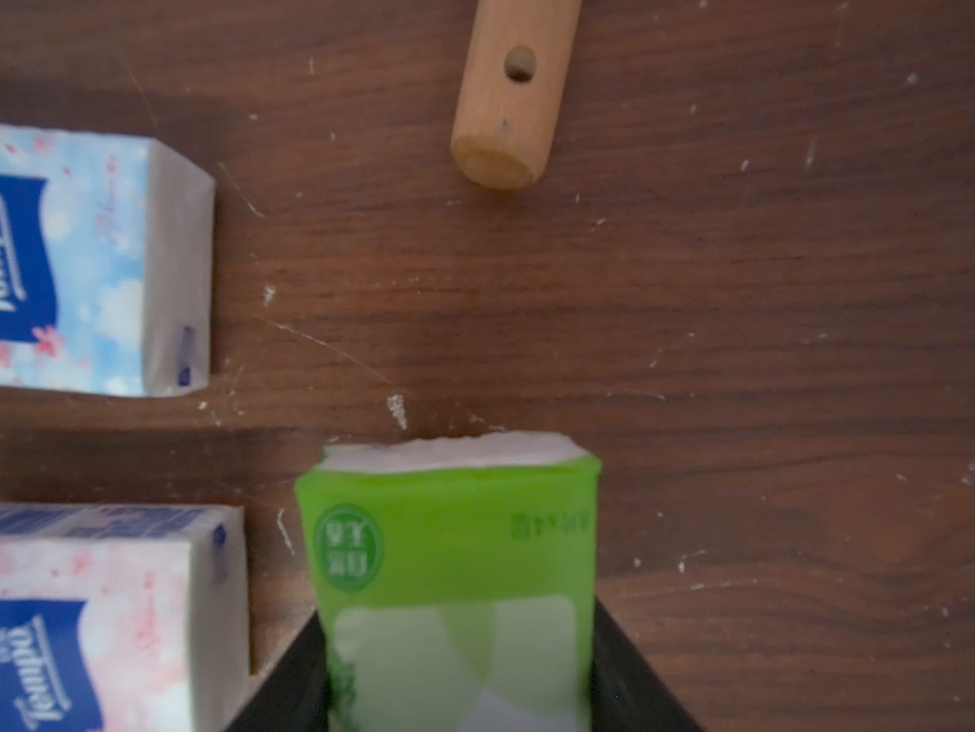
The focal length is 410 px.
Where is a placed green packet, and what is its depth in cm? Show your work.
Location: (499, 670)
Edges: (314, 584), (594, 584)
Size in pixels = 594 − 314 = 280 px
True size ≈ 4.6 cm
Depth = focal length × true size / size in pixels = 410 × 4.6 / 280 = 6.7 cm
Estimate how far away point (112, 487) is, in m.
0.115
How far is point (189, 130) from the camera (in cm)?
11.2
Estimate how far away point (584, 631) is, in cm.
6.9
